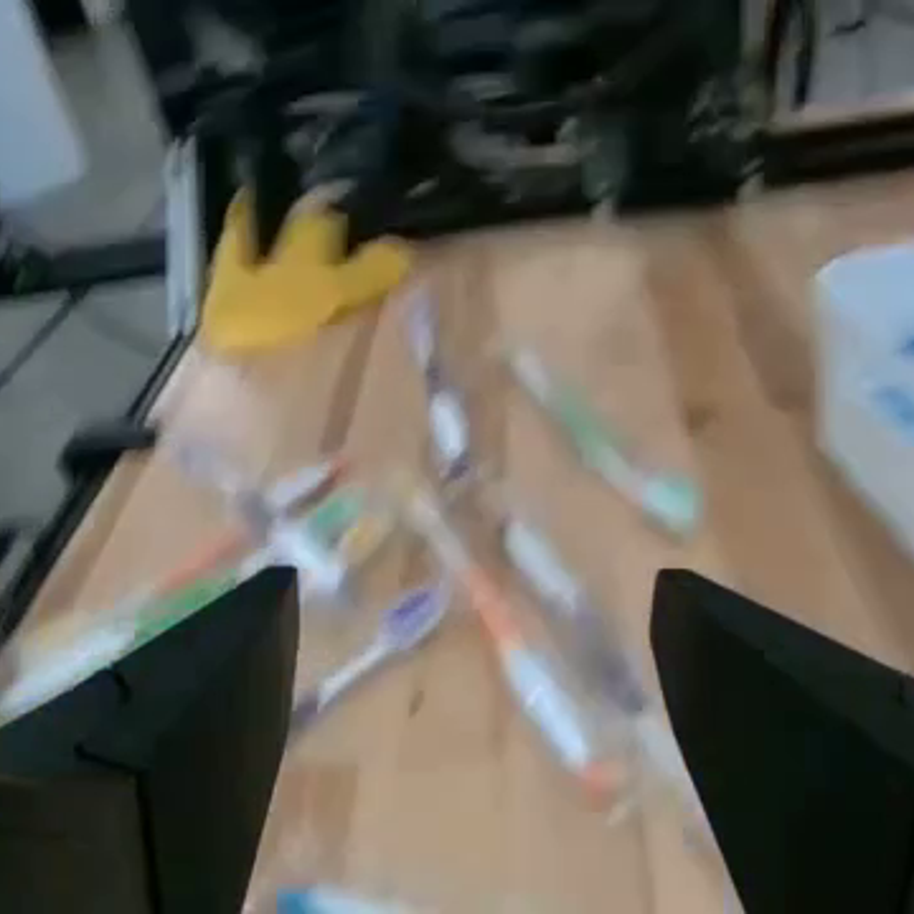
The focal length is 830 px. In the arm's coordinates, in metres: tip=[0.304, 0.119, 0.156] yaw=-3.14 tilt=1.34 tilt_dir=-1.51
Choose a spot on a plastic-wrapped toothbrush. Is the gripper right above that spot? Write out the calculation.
Plastic-wrapped toothbrush: pixel (661, 493)
Where the gripper would land: below the image
Gap right in the image ≈ 0.071 m
Gap up in the image ≈ 0.208 m
Image right, in the arm's axes = (cos(yaw), sin(yaw)) = (cos(-3.14), sin(-3.14)) = (-1.000, -0.002)
Image up, in the arm's axes = (-sin(yaw), cos(yaw)) = (0.002, -1.000)
Move = gap right × image right + gap up × image up = 0.071 × (-1.000, -0.002) + 0.208 × (0.002, -1.000) = (-0.071, -0.208) m
Target = tip + move = (0.304, 0.119) + (-0.071, -0.208) = (0.233, -0.089) m
Length of the move = √((-0.071)² + (-0.208)²) = 0.220 m
Lined up (within 0.02 m)? 0.220 ≥ 0.02, so no
